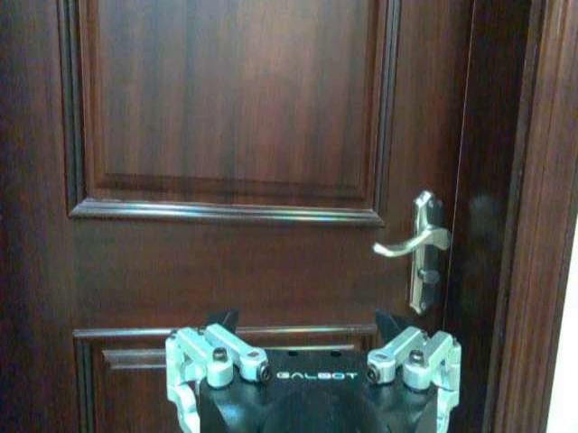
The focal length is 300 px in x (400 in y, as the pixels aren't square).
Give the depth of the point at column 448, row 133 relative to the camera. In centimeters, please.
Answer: 44.3 cm.
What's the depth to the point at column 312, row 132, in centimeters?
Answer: 41.8 cm.
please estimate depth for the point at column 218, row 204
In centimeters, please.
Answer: 41.2 cm.
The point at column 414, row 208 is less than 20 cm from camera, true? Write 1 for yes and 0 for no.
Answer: 0
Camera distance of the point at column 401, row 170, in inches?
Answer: 17.4 in.
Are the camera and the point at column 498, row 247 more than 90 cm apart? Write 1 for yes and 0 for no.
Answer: 0
